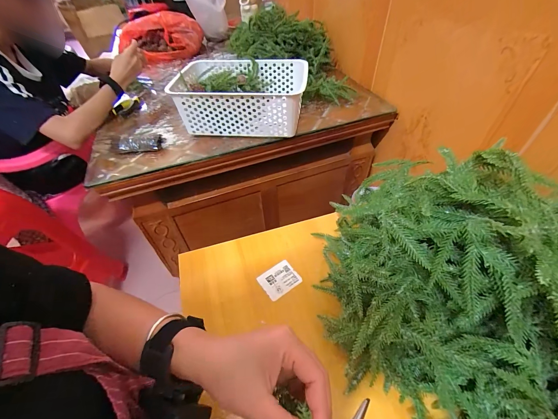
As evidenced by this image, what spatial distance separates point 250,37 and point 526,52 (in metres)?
0.80

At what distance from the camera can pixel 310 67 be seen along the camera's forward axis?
853mm

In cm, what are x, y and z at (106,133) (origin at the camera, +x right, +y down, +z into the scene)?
(-45.5, -20.2, 68.5)

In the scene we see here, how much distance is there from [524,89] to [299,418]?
0.58 m

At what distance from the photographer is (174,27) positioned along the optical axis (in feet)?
3.73

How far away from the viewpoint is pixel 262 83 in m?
0.72

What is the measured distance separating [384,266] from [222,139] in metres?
0.51

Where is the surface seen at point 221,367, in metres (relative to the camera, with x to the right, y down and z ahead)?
(-0.046, 0.124, 0.205)

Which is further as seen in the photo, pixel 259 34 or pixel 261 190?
pixel 259 34

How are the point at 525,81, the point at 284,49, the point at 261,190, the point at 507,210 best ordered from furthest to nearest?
1. the point at 284,49
2. the point at 261,190
3. the point at 525,81
4. the point at 507,210

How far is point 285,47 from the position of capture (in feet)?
2.89

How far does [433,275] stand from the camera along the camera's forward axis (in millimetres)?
247

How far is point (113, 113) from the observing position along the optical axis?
0.76 m

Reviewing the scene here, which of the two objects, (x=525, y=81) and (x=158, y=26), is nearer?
(x=525, y=81)

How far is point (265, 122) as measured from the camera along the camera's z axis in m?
0.60

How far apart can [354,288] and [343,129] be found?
1.638 feet

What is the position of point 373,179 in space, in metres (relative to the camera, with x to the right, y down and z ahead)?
(0.157, -0.050, 0.429)

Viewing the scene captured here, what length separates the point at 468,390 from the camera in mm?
265

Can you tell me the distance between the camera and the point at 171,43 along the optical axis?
1.12 m

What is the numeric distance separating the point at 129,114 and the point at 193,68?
24.6 centimetres

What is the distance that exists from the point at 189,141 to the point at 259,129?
7.16 inches

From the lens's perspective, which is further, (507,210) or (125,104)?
(125,104)

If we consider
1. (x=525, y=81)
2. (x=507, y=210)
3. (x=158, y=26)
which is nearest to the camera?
(x=507, y=210)
